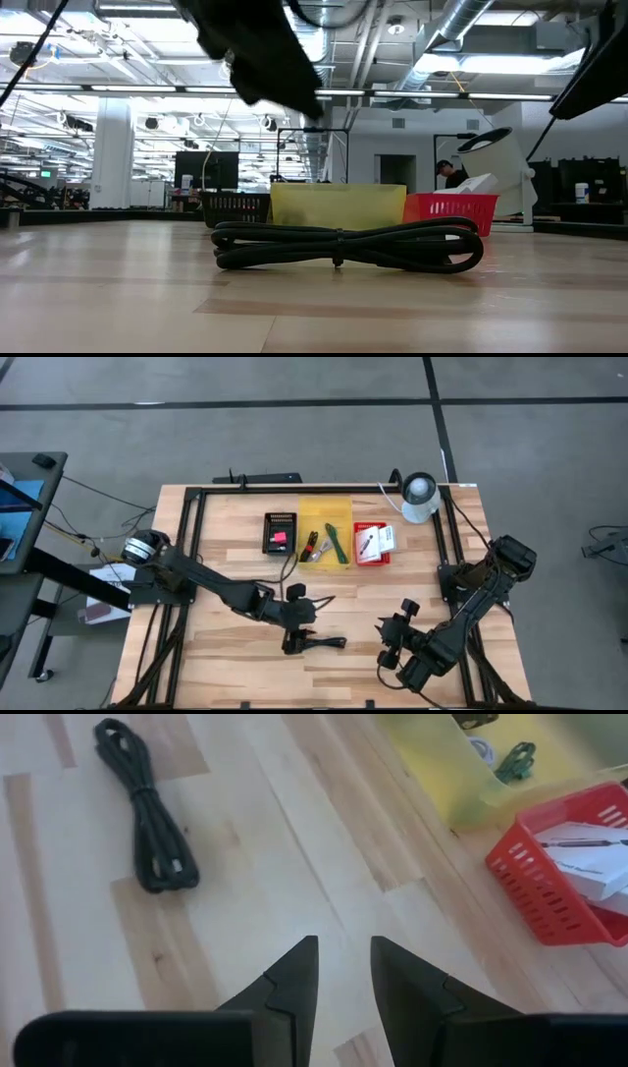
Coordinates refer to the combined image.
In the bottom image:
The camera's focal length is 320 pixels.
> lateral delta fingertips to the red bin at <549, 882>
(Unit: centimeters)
16.5 cm to the right
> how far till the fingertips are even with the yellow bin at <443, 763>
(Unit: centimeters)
20.7 cm
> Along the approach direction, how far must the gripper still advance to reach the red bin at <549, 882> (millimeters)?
128 mm
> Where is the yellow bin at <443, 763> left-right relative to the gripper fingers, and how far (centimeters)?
10.2 cm to the right
